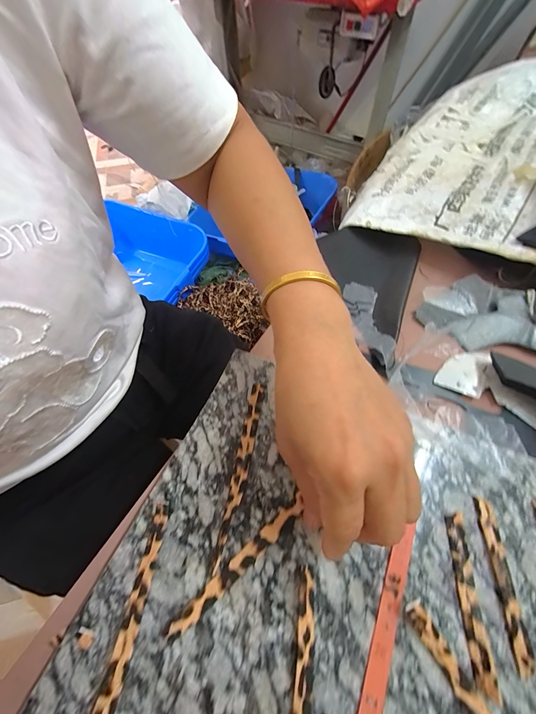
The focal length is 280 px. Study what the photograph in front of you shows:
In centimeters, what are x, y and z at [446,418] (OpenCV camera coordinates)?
(14.4, 5.0, 22.0)

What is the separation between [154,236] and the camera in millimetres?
1171

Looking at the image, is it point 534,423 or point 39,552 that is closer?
point 534,423

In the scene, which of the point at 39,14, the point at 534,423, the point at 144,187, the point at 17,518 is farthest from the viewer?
the point at 144,187

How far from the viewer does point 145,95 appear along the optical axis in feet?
0.595

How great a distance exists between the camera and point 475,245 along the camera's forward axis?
11.50 inches

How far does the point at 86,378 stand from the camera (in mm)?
245

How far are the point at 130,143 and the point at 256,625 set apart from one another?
338mm

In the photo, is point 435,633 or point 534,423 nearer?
point 435,633

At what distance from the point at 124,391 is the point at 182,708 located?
0.252 meters

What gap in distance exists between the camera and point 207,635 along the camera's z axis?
164 mm

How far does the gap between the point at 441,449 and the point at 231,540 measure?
6.66 inches

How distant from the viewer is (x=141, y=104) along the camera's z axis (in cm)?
18.4

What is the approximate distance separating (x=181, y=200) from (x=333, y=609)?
1369 mm

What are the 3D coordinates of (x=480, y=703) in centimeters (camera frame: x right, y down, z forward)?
(11.5, 18.7, 14.3)

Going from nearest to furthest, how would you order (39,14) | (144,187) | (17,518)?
(39,14) < (17,518) < (144,187)

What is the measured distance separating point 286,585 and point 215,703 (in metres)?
0.066

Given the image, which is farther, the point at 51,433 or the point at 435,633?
the point at 51,433

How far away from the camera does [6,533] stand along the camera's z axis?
29.0 cm

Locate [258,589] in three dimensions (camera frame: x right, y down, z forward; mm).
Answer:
(-6, 149, 174)

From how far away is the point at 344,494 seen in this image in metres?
0.121

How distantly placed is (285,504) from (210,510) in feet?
0.178

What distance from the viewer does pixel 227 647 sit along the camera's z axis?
16.1cm
